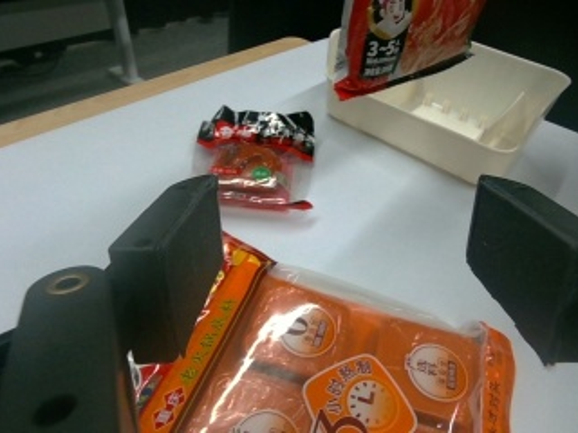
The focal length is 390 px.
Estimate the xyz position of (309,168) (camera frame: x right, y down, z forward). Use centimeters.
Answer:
(2.2, -4.8, 39.3)

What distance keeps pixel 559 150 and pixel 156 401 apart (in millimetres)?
505

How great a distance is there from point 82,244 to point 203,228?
0.249 meters

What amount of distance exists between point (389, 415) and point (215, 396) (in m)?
0.092

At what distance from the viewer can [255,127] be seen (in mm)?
421

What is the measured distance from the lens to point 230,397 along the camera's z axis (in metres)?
0.210

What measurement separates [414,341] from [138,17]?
8.170 feet

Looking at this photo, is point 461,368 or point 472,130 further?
point 472,130

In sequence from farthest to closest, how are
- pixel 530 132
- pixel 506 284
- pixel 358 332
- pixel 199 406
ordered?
pixel 530 132 > pixel 358 332 > pixel 199 406 > pixel 506 284

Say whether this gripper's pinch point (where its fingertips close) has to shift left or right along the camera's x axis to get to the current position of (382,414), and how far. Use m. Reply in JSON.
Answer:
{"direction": "right", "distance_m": 0.035}

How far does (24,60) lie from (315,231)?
2116 mm

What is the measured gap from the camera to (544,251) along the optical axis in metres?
0.076

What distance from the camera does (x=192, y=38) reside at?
2340mm

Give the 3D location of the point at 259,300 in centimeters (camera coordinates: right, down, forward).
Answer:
(-1.9, 5.4, 25.6)

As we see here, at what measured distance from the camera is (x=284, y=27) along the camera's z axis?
1.371 metres

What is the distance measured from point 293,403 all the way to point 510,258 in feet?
0.512

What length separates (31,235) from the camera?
30.8 cm

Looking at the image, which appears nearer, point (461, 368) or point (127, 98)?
point (461, 368)

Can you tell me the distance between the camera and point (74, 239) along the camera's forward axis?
308mm

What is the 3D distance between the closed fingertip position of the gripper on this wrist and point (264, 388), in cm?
14.6

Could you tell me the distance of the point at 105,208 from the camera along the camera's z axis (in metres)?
0.335

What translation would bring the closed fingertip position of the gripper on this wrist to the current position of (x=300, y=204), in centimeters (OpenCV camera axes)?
(-0.3, -0.5, 22.0)

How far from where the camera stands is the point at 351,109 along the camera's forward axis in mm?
436

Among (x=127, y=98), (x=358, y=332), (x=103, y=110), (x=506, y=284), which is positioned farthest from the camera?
(x=127, y=98)

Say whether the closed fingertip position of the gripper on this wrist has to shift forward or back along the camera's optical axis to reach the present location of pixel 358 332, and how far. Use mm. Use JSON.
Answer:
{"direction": "forward", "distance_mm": 131}

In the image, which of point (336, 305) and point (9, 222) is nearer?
point (336, 305)

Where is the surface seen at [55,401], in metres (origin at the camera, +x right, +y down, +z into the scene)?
(-0.029, 0.023, 0.051)
